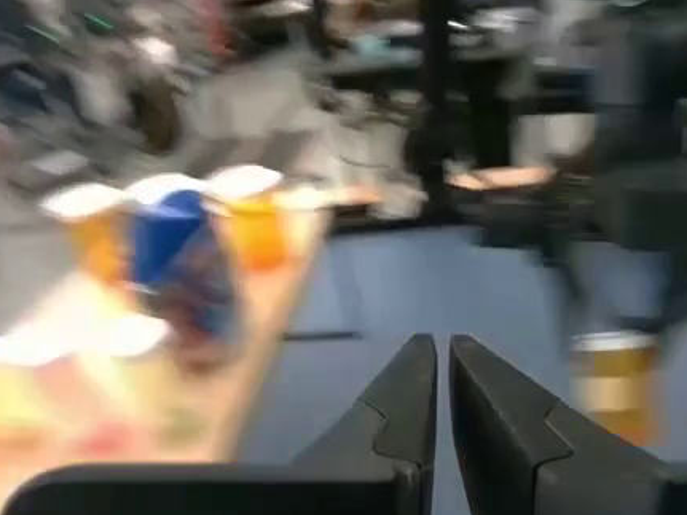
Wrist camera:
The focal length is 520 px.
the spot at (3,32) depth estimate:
349.2 centimeters.
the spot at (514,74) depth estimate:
100.7 centimeters.
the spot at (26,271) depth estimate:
291.2 centimeters.
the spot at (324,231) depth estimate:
43.8 centimeters.
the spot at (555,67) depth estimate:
96.3 centimeters.
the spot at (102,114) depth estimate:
399.1 centimeters.
